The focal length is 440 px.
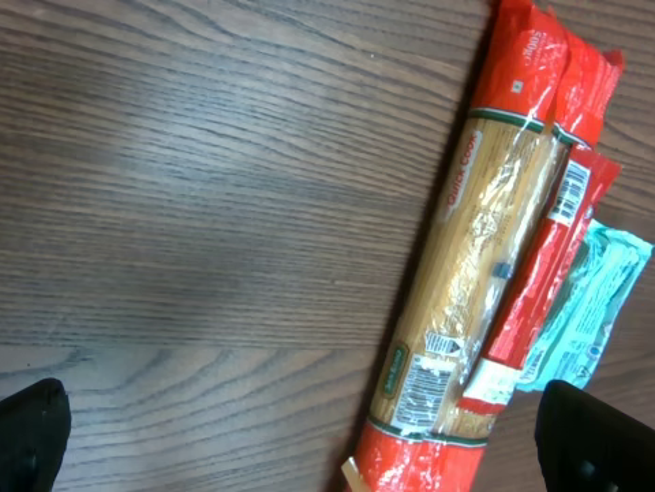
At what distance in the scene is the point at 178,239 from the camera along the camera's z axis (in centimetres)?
20.3

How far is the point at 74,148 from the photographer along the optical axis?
0.176 meters

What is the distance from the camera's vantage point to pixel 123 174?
0.186 metres

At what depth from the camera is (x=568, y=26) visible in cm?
27.3

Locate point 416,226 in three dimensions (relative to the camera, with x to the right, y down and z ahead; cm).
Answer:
(5.1, -1.1, 25.8)

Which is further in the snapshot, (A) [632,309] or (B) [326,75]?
(A) [632,309]

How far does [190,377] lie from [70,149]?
122 millimetres

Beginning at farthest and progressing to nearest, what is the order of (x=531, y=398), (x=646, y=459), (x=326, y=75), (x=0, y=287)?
(x=531, y=398)
(x=326, y=75)
(x=0, y=287)
(x=646, y=459)

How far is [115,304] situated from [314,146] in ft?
0.397

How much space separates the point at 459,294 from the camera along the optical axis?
245 mm

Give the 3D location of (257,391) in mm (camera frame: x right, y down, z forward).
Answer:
(-39, 79, 239)

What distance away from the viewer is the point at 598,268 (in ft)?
0.955

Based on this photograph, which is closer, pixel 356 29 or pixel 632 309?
pixel 356 29

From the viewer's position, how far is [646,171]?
1.092 feet

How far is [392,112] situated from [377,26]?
4.2 centimetres

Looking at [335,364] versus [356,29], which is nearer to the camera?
[356,29]

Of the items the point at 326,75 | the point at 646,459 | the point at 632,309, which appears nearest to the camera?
the point at 646,459

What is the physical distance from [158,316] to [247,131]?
9.7cm

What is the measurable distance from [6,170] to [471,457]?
11.39 inches

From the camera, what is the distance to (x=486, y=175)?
238 mm

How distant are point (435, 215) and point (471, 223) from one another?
0.065 feet

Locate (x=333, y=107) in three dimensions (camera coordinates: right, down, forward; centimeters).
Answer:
(0.3, -6.9, 22.1)

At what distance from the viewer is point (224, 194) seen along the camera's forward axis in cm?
20.7
